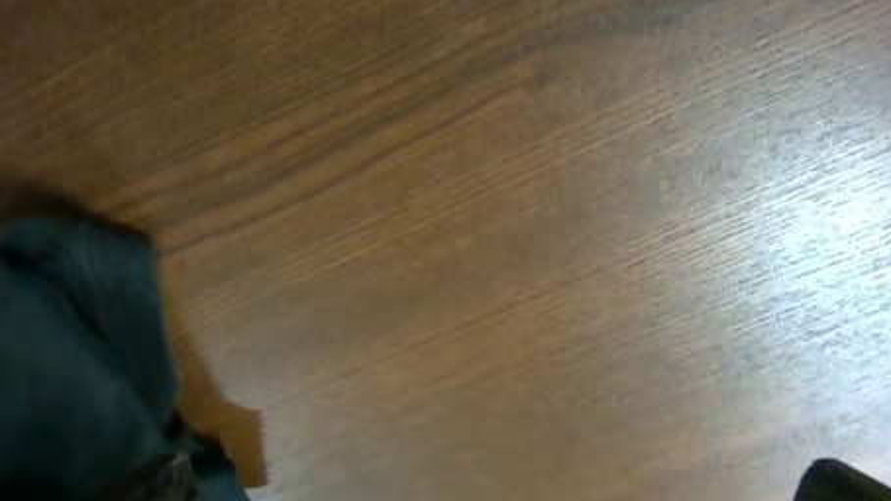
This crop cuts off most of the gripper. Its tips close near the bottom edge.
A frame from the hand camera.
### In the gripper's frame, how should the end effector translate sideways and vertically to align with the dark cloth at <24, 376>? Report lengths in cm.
18.6 centimeters to the left / 7.4 centimeters down

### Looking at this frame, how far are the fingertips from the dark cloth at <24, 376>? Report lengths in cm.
23.9 centimeters

